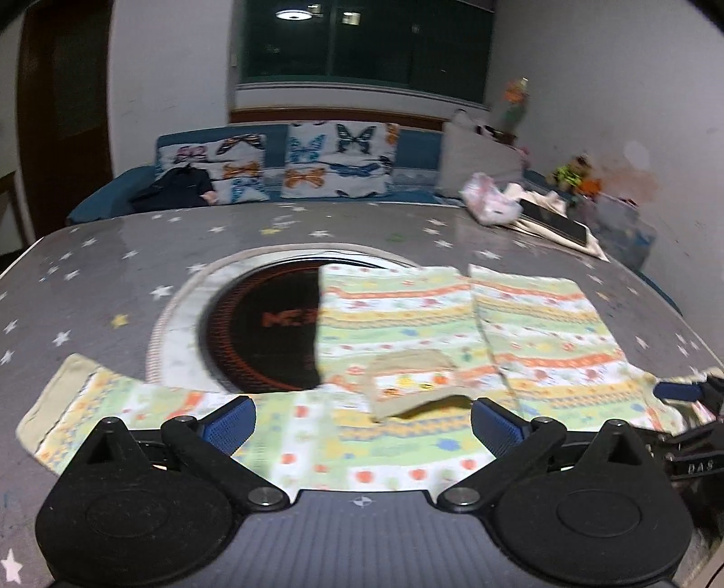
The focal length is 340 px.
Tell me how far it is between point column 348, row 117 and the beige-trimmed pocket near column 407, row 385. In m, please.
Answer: approximately 2.15 metres
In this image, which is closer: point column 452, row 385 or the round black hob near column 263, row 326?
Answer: point column 452, row 385
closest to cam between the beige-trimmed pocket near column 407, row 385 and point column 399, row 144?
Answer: the beige-trimmed pocket near column 407, row 385
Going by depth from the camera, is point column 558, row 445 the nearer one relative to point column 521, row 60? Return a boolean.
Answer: true
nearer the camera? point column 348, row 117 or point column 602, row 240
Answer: point column 602, row 240
